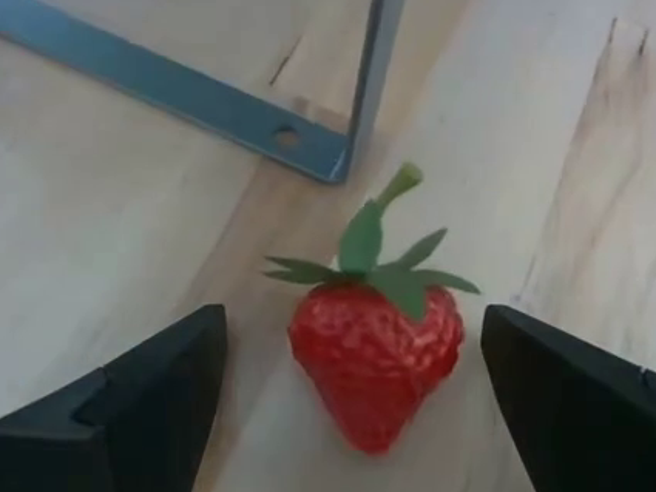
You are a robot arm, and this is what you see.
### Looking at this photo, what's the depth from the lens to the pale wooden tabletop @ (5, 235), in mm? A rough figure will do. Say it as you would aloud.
One hundred eighteen millimetres

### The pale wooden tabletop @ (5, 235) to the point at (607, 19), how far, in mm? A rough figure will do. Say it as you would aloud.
One hundred eighty-five millimetres

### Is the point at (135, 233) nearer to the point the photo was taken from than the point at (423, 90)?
Yes

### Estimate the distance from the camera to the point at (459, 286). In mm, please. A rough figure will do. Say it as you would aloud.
One hundred twenty millimetres

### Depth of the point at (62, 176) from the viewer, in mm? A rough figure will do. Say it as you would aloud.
One hundred twenty-five millimetres

